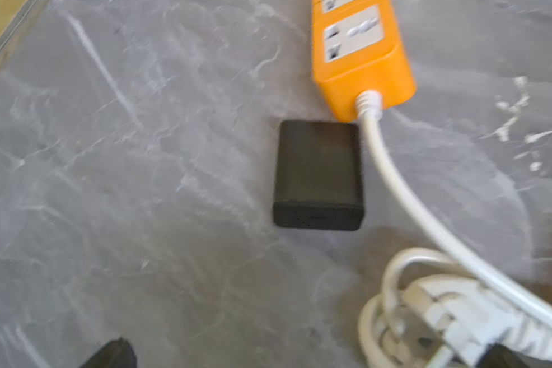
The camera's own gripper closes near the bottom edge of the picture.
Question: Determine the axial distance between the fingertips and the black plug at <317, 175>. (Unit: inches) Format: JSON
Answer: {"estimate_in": 4.2}

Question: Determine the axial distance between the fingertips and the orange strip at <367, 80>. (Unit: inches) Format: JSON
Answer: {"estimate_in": 5.3}

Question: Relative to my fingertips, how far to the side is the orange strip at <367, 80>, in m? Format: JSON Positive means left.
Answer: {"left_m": -0.037}

